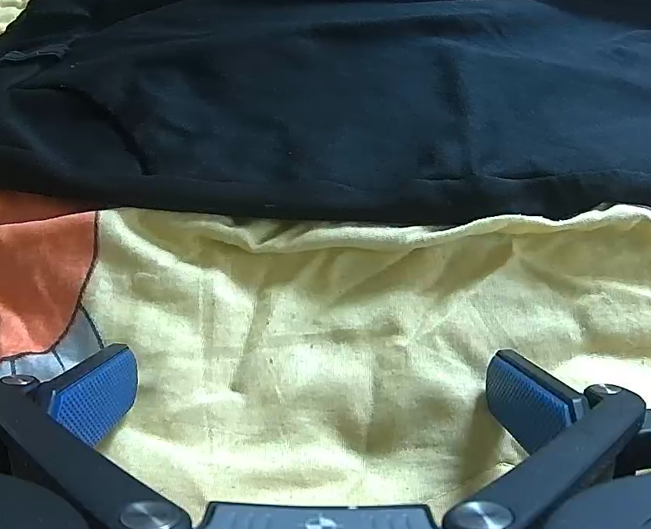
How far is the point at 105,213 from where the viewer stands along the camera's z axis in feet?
0.603

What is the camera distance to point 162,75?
0.782 feet

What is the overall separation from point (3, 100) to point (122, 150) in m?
0.078

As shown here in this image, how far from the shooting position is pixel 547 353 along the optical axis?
16.2 centimetres

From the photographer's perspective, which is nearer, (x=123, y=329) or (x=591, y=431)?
(x=591, y=431)

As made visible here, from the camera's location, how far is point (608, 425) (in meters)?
0.083

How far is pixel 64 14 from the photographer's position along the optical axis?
28.2cm

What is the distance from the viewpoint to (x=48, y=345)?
0.554 feet

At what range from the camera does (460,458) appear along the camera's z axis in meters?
0.146

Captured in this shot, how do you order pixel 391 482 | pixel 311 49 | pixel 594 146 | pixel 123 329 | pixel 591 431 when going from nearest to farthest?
pixel 591 431, pixel 391 482, pixel 123 329, pixel 594 146, pixel 311 49

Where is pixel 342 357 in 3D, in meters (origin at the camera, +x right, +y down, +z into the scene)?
(0.005, 0.027, 0.164)

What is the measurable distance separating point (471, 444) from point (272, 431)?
0.055 meters

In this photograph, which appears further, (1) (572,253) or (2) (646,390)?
(1) (572,253)

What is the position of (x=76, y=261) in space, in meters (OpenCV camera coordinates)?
(-0.083, 0.000, 0.177)

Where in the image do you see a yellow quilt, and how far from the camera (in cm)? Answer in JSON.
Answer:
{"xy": [326, 317], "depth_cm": 17.1}

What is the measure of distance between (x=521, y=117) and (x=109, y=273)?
17.1 cm

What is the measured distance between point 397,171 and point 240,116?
0.070 metres

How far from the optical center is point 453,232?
17.7cm
